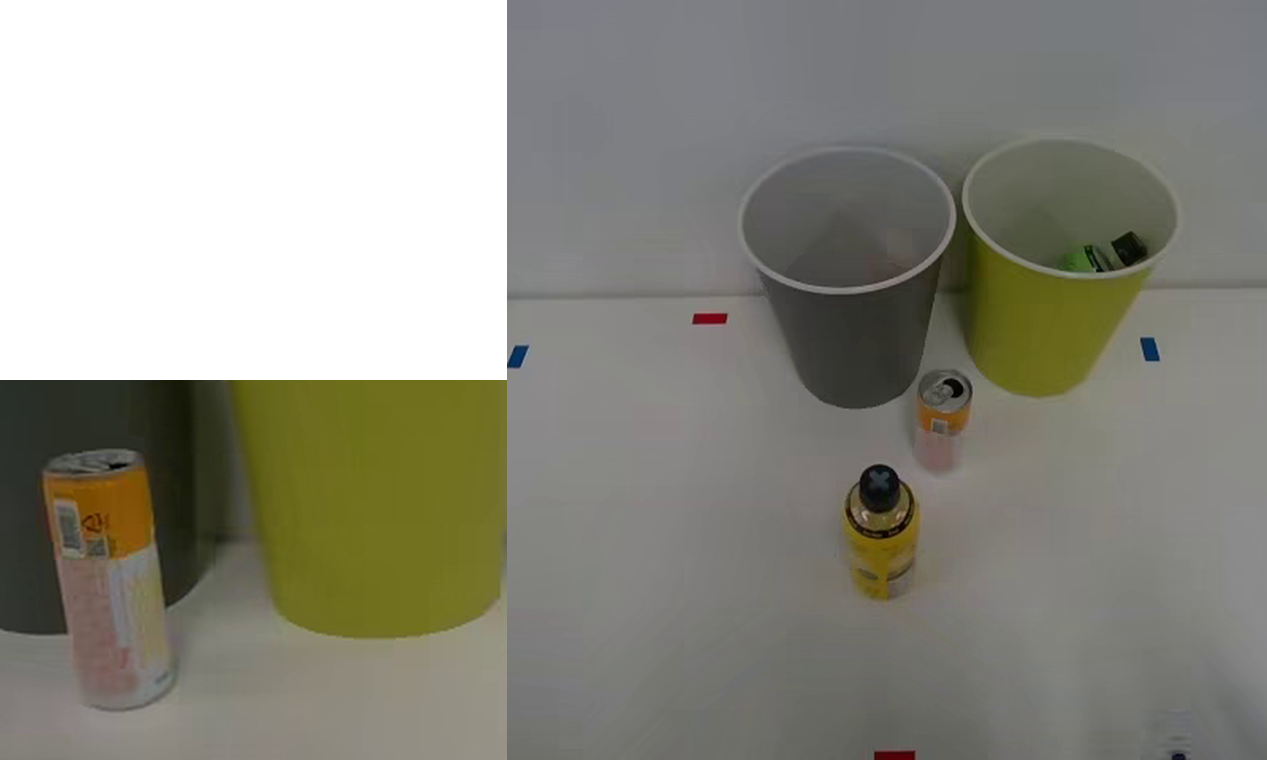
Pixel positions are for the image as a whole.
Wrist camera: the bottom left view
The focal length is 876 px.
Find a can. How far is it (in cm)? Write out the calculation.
Position in the image: (112, 579)
Endpoints: (91, 452), (130, 709)
Size in the image = sqrt((130 - 91)^2 + (709 - 452)^2) = 260 px
True size: about 14.0 cm
Depth = focal length * true size / size in the image = 876 * 14.0 / 260 = 47.2 cm
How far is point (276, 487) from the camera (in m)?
0.537
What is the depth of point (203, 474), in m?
0.720
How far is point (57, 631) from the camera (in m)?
0.577
